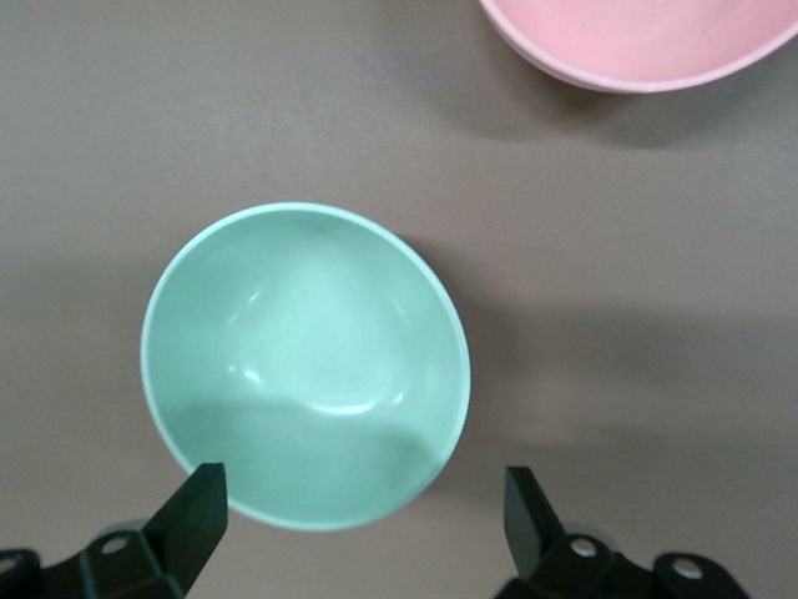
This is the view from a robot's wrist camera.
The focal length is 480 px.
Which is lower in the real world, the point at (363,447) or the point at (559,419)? point at (559,419)
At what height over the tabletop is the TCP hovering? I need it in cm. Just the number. 8
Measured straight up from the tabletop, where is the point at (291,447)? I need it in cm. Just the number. 3
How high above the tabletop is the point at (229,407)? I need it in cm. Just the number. 3
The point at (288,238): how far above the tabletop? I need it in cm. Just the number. 3
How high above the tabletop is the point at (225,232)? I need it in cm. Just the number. 5
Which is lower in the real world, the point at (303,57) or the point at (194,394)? point at (303,57)
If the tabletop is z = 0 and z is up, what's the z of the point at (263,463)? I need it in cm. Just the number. 4
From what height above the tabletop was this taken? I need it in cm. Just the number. 23
